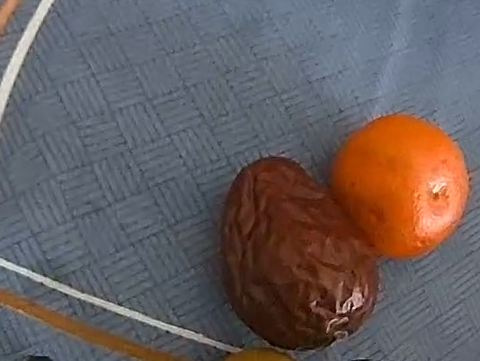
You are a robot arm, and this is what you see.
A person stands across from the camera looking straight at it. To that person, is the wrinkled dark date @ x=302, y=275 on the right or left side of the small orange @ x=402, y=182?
right
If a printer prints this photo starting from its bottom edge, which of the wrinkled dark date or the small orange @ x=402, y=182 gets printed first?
the wrinkled dark date
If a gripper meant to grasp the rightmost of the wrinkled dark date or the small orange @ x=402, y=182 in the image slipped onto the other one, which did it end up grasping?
the wrinkled dark date
